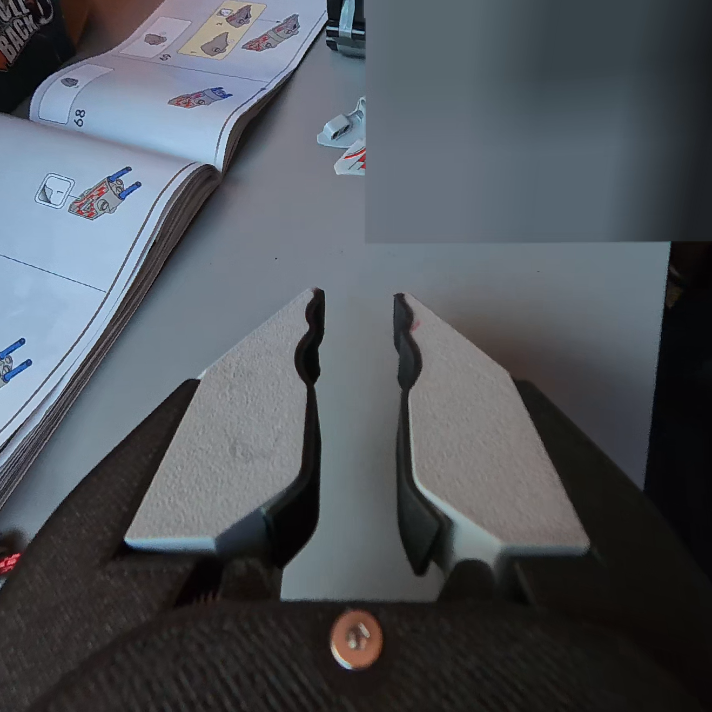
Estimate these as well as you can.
Question: need distance the surface at (135, 514) to the open instruction booklet at (28, 266)
Use a full sentence.
Answer: Taking depth into account, the surface at (135, 514) and the open instruction booklet at (28, 266) are 18.7 cm apart.

Question: need distance the surface at (226, 538) to the surface at (80, 21)
Use a full sentence.
Answer: Taking depth into account, the surface at (226, 538) and the surface at (80, 21) are 38.5 cm apart.

Question: need distance the surface at (178, 206) to the surface at (370, 369)
Use a full sentence.
Answer: Taking depth into account, the surface at (178, 206) and the surface at (370, 369) are 12.2 cm apart.

Question: need distance the surface at (202, 165) to the surface at (249, 24)
Use a full sentence.
Answer: Taking depth into account, the surface at (202, 165) and the surface at (249, 24) are 16.4 cm apart.

Question: Of the two, the surface at (370, 369) and the surface at (135, 514), which one is farther back? Use a full sentence.
Answer: Of the surface at (370, 369) and the surface at (135, 514), the more distant from the viewpoint is the surface at (370, 369).

Question: Find which of the surface at (202, 165) and the surface at (226, 538) lies farther from the camera. Use a full sentence.
Answer: Between the surface at (202, 165) and the surface at (226, 538), the one lying at greater depth is the surface at (202, 165).

Question: Range to the open instruction booklet at (28, 266)? Use a full sentence.
Answer: The picture puts the open instruction booklet at (28, 266) at a depth of 20.0 cm.

